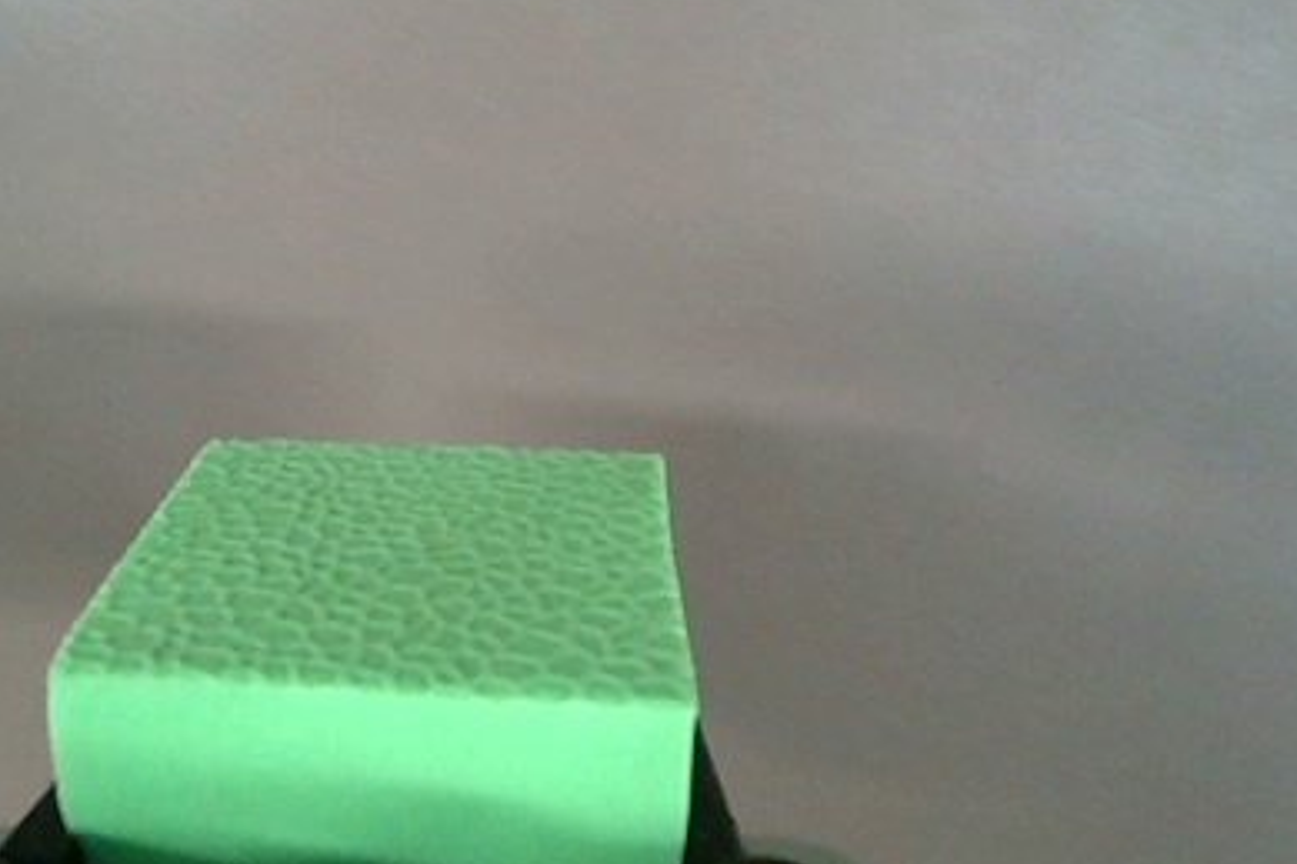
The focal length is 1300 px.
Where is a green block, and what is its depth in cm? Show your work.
Pixel: (375, 692)
Opposite edges: (58, 772), (688, 772)
Span in the image = 688 - 58 = 630 px
Real span ~ 5.5 cm
Distance = focal length * real span / span in the image = 1300 * 5.5 / 630 = 11.3 cm
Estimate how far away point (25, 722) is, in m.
0.302
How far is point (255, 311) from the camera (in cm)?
28.4
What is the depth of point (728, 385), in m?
0.285
